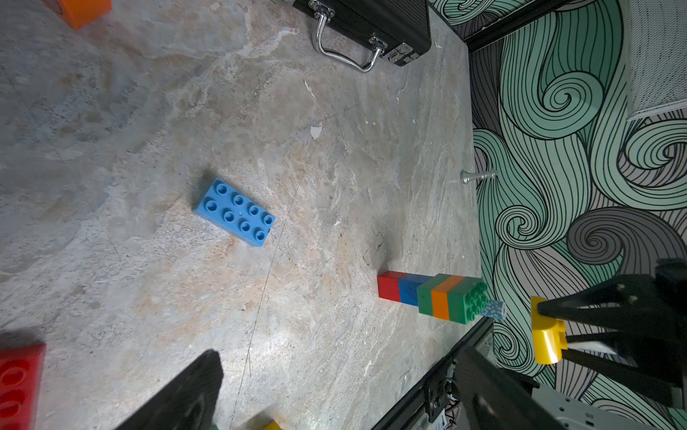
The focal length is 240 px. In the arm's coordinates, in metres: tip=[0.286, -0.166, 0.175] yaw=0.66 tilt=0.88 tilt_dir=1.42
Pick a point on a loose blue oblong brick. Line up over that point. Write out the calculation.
Loose blue oblong brick: at (234, 212)
Spot straight below the gripper: (217, 292)
Gap right in the image ≈ 0.005 m
Gap up in the image ≈ 0.068 m
Image right, in the arm's axes = (cos(yaw), sin(yaw)) = (cos(0.66), sin(0.66)) = (0.790, 0.613)
Image up, in the arm's axes = (-sin(yaw), cos(yaw)) = (-0.613, 0.790)
Move = gap right × image right + gap up × image up = 0.005 × (0.790, 0.613) + 0.068 × (-0.613, 0.790) = (-0.038, 0.057) m
New position = tip + move = (0.286, -0.166) + (-0.038, 0.057) = (0.248, -0.109) m
Distance to move = √((-0.038)² + 0.057²) = 0.069 m
Already lined up (within 0.02 m)? 0.069 ≥ 0.02, so no
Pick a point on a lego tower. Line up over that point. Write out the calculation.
Lego tower: at (427, 294)
Spot straight below the gripper: (217, 292)
Gap right in the image ≈ 0.219 m
Gap up in the image ≈ -0.018 m
Image right, in the arm's axes = (cos(yaw), sin(yaw)) = (cos(0.66), sin(0.66)) = (0.790, 0.613)
Image up, in the arm's axes = (-sin(yaw), cos(yaw)) = (-0.613, 0.790)
Move = gap right × image right + gap up × image up = 0.219 × (0.790, 0.613) + (-0.018) × (-0.613, 0.790) = (0.184, 0.120) m
New position = tip + move = (0.286, -0.166) + (0.184, 0.120) = (0.470, -0.046) m
Distance to move = √(0.184² + 0.120²) = 0.220 m
Already lined up (within 0.02 m)? 0.220 ≥ 0.02, so no
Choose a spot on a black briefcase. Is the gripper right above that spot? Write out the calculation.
Black briefcase: at (371, 22)
Spot straight below the gripper: (217, 292)
Gap right in the image ≈ 0.160 m
Gap up in the image ≈ 0.311 m
Image right, in the arm's axes = (cos(yaw), sin(yaw)) = (cos(0.66), sin(0.66)) = (0.790, 0.613)
Image up, in the arm's axes = (-sin(yaw), cos(yaw)) = (-0.613, 0.790)
Move = gap right × image right + gap up × image up = 0.160 × (0.790, 0.613) + 0.311 × (-0.613, 0.790) = (-0.064, 0.344) m
New position = tip + move = (0.286, -0.166) + (-0.064, 0.344) = (0.222, 0.178) m
Distance to move = √((-0.064)² + 0.344²) = 0.350 m
Lined up (within 0.02 m)? 0.350 ≥ 0.02, so no
